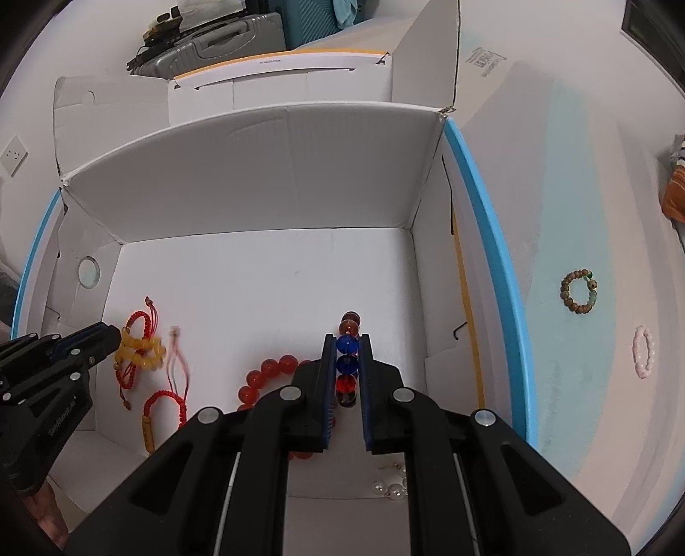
Between the spot at pixel 427,362 and the spot at pixel 494,167, the one lying at greater depth is the spot at pixel 494,167.
The segment joining the spot at pixel 427,362 and the spot at pixel 370,393 has a length of 11cm.
The Euclidean distance from the spot at pixel 429,77 to the spot at pixel 494,167 measures 19cm.
